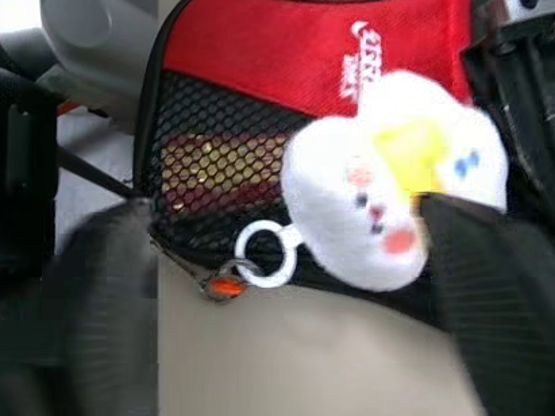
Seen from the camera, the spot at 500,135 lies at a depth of 181 mm.
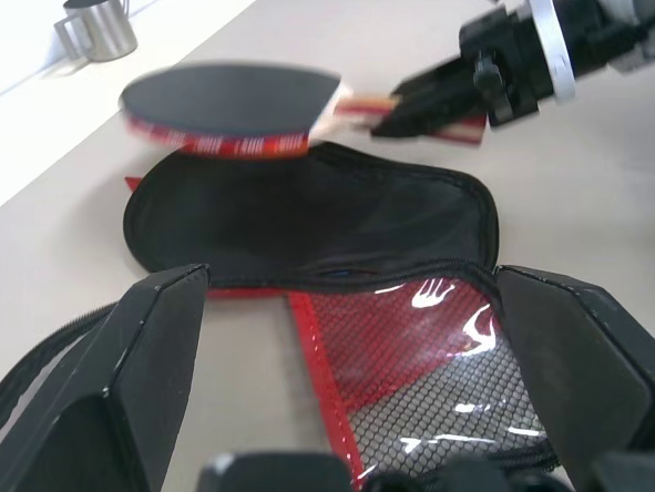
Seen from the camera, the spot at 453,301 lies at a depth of 237 mm.
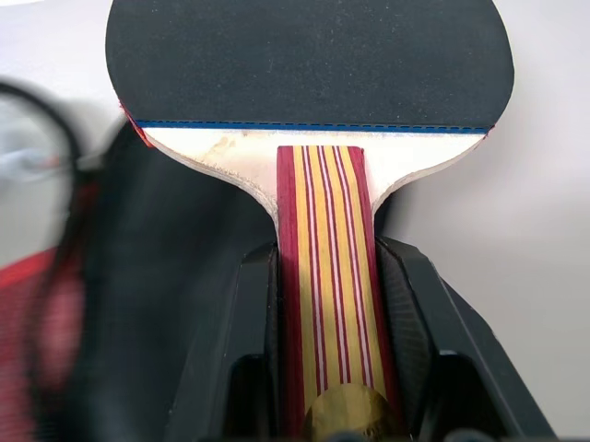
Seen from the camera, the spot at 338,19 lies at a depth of 125 mm.
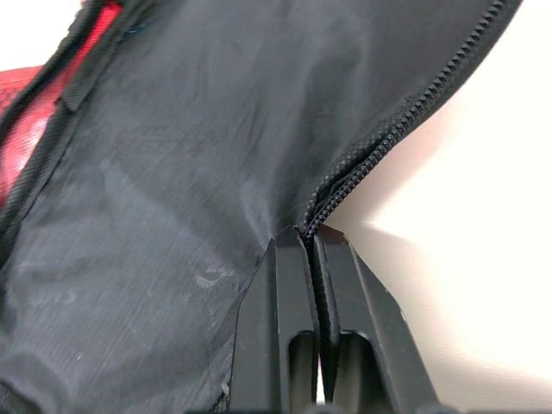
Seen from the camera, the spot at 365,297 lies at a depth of 65 mm.
